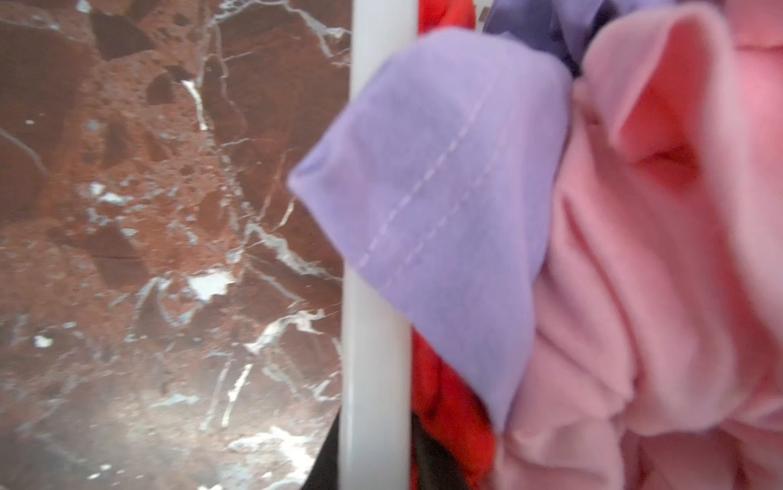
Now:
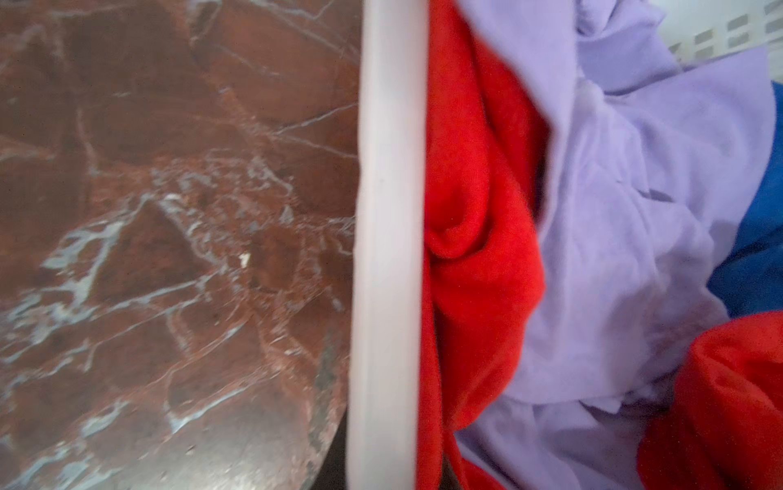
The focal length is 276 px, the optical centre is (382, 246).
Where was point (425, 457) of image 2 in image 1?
on the gripper
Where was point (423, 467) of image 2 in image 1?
on the gripper
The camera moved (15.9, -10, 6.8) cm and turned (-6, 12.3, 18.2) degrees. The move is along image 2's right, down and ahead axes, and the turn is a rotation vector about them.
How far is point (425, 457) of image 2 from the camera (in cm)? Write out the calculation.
In image 1: it moves with the camera, so can't triangulate
Estimated depth: about 6.1 cm
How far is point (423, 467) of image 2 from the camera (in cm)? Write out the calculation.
In image 1: it moves with the camera, so can't triangulate
Estimated depth: about 6.1 cm
